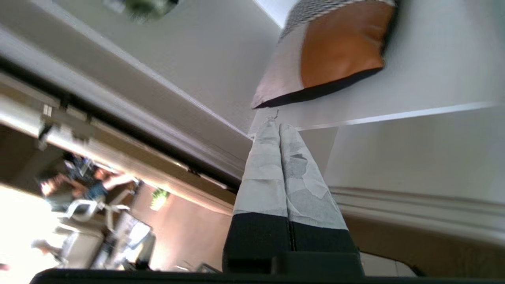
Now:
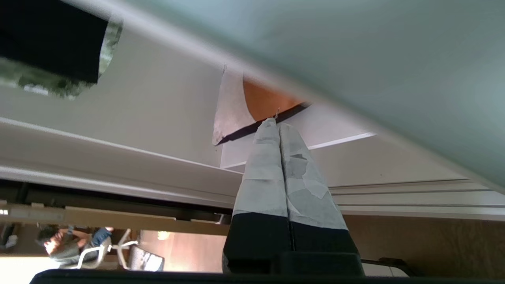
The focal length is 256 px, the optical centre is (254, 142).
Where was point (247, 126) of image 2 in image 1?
[292, 92]
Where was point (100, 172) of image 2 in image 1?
[142, 101]
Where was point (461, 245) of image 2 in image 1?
[466, 266]
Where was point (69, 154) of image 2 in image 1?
[120, 74]
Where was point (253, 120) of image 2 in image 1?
[301, 86]
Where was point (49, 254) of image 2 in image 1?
[43, 195]
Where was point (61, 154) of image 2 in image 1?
[113, 73]
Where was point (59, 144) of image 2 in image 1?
[114, 63]
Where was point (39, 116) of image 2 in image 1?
[105, 31]
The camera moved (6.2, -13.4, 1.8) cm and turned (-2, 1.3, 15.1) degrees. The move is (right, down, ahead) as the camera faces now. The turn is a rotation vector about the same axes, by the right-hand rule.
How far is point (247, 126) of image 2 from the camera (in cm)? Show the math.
Match in image 1: (292, 92)
Lens distortion: small
Corrected for the turn = (292, 92) rotated by (2, -1.3, -15.1) degrees = (271, 75)
Parallax in y = 75 - 126 = -51 px
Pixels from centre = 75 - 142 = -67 px
Depth = (focal length × move down - pixels from centre × move ahead) / parallax = (256 × (-13.4) - (-67) × 1.8) / (-51) = (-3430.4 - (-120.6)) / (-51) = -3309.8 / (-51) = 64.9 cm
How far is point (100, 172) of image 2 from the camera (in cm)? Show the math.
Match in image 1: (142, 101)
Lens distortion: small
Corrected for the turn = (142, 101) rotated by (2, -1.3, -15.1) degrees = (126, 123)
Parallax in y = 123 - 172 = -49 px
Pixels from centre = 123 - 142 = -19 px
Depth = (focal length × move down - pixels from centre × move ahead) / parallax = (256 × (-13.4) - (-19) × 1.8) / (-49) = (-3430.4 - (-34.2)) / (-49) = -3396.2 / (-49) = 69.3 cm
